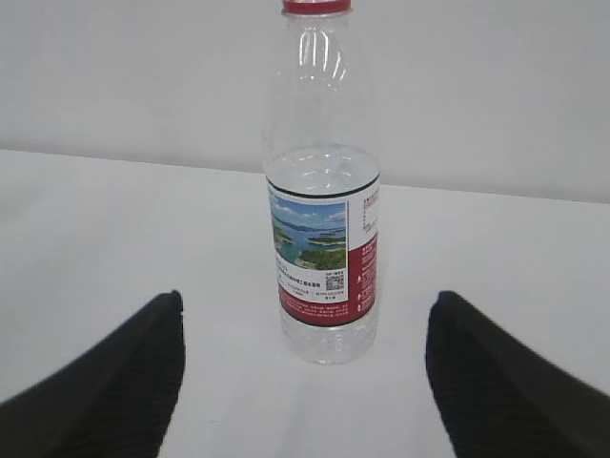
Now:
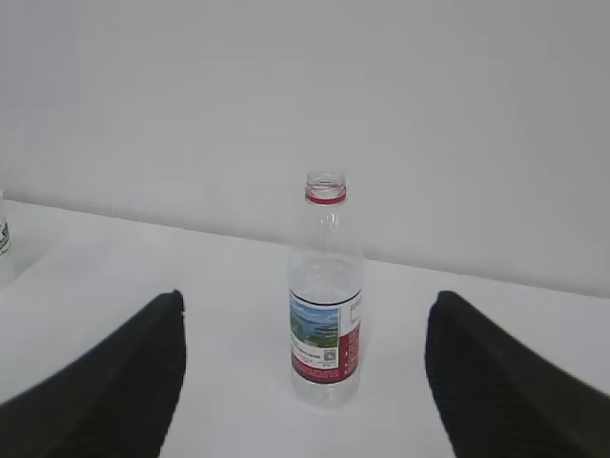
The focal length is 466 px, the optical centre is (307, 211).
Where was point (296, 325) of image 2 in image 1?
[282, 239]
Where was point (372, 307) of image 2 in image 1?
[386, 238]
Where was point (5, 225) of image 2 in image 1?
out of view
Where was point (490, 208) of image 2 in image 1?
[537, 102]
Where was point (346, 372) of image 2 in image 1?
[360, 308]
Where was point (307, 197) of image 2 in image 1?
[285, 7]
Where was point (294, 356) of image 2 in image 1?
[282, 289]
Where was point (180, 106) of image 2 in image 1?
out of view
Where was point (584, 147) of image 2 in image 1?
out of view
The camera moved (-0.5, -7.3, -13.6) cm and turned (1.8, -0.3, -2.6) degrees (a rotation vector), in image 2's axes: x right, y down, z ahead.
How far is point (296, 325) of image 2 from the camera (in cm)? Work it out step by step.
Same point in image 1: (282, 239)
Lens distortion: small
Without the rotation = (282, 239) rotated by (-1.8, 0.3, 2.6) degrees = (283, 253)
Parallax in y = 253 − 325 = -72 px
Pixels from centre = 253 − 211 = 42 px
Depth = (focal length × move down − pixels from centre × move ahead) / parallax = (466 × (-7.3) − 42 × (-13.6)) / (-72) = (-3401.8 − (-571.2)) / (-72) = -2830.6 / (-72) = 39.3 cm
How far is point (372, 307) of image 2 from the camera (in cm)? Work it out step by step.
Same point in image 1: (386, 238)
Lens distortion: small
Without the rotation = (386, 238) rotated by (-1.8, 0.3, 2.6) degrees = (387, 256)
Parallax in y = 256 − 307 = -51 px
Pixels from centre = 256 − 211 = 45 px
Depth = (focal length × move down − pixels from centre × move ahead) / parallax = (466 × (-7.3) − 45 × (-13.6)) / (-51) = (-3401.8 − (-612)) / (-51) = -2789.8 / (-51) = 54.7 cm
